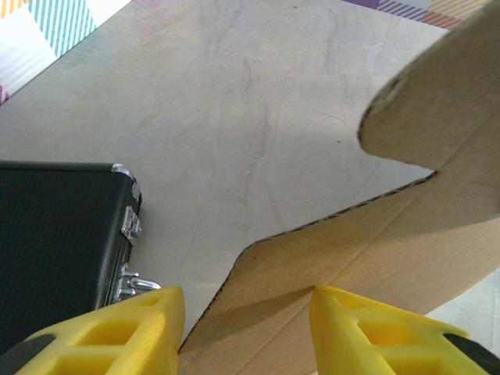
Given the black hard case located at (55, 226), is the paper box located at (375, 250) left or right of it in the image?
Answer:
right
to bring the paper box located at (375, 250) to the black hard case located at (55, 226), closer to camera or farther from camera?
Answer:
farther
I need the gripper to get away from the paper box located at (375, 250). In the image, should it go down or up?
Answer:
down
